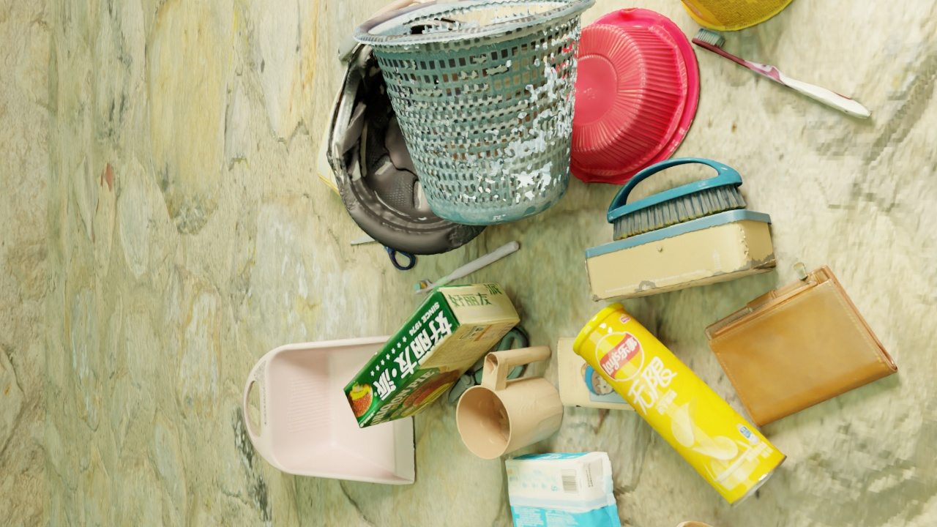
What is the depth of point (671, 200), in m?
0.651
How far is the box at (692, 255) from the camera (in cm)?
65.4
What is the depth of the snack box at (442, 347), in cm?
85.9
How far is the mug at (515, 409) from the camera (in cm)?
79.3
